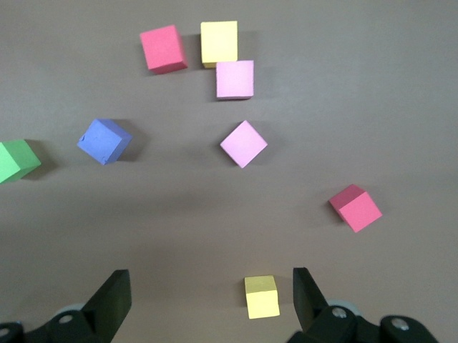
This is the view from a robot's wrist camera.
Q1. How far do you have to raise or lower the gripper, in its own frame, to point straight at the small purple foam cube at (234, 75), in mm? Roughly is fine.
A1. Up by 189 millimetres.

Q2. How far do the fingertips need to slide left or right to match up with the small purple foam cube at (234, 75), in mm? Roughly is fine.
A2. Right by 20 millimetres.

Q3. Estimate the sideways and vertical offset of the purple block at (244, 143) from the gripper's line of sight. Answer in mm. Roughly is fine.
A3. Right by 38 millimetres, then up by 73 millimetres.

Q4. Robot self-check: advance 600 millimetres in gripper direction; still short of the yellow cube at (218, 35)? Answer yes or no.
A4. No.

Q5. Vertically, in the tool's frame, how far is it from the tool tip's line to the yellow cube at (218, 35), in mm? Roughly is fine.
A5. Up by 254 millimetres.

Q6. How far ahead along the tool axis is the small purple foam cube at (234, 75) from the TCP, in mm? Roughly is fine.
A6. 334 millimetres.

